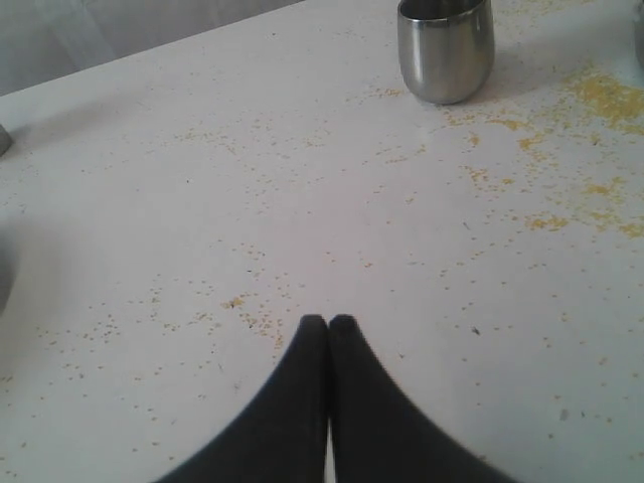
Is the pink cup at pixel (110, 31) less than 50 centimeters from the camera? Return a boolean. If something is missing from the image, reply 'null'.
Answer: null
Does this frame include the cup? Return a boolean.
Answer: true
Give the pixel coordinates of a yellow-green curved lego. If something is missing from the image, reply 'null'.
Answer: null
